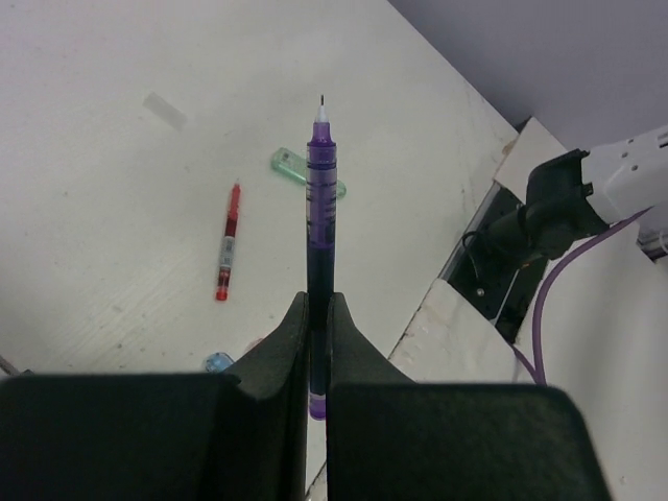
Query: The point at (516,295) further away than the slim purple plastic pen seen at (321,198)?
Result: yes
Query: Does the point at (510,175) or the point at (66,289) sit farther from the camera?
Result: point at (510,175)
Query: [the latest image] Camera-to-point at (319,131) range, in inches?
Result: 4.8
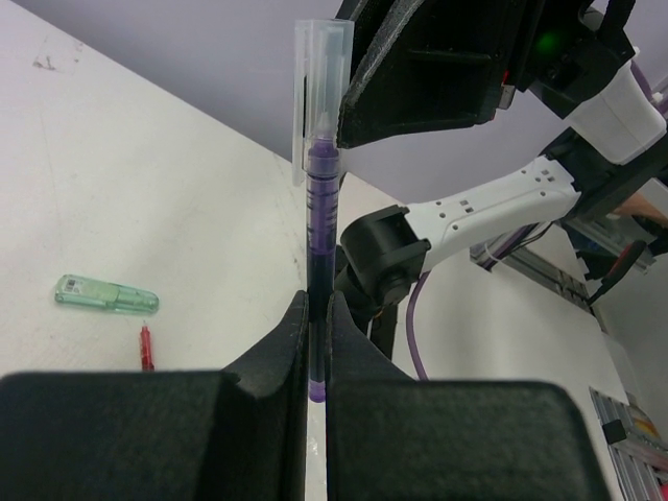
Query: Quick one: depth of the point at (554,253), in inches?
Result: 38.7
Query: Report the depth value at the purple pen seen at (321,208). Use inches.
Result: 4.7
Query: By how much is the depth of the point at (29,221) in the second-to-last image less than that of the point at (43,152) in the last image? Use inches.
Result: 5.3
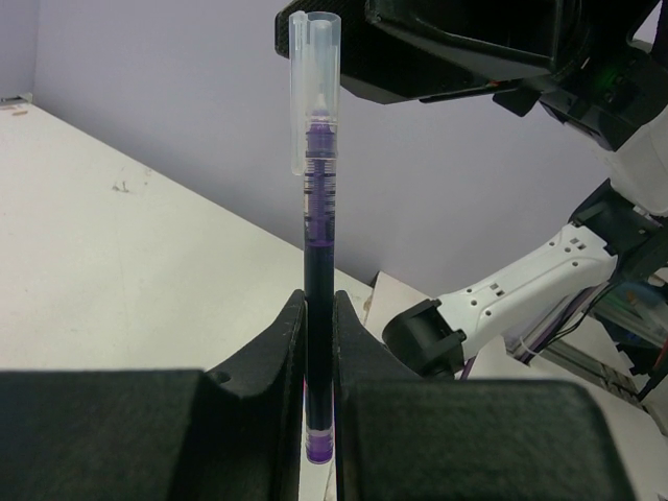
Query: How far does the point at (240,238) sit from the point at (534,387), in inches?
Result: 26.2
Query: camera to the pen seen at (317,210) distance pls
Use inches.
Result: 4.7
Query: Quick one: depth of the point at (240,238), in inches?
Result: 26.5
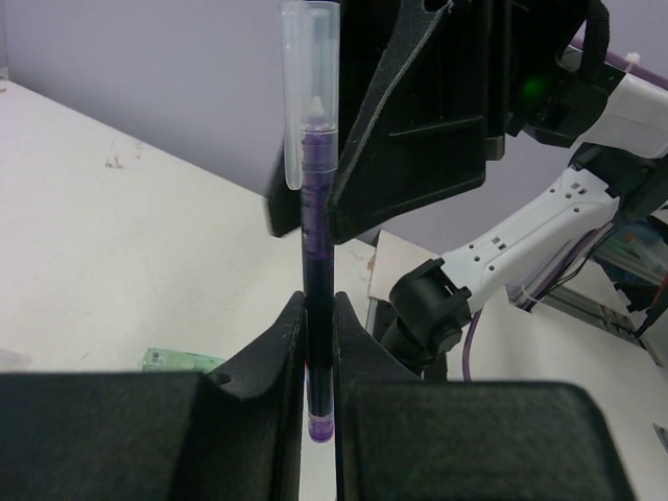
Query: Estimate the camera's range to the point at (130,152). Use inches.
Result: 26.2
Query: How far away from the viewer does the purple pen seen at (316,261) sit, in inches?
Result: 4.5
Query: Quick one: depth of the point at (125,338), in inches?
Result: 16.5
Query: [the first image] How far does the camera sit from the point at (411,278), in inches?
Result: 17.8
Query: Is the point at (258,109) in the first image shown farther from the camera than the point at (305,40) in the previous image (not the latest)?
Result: yes
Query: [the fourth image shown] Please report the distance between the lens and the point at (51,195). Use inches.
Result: 20.7
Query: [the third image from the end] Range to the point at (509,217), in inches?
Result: 16.9
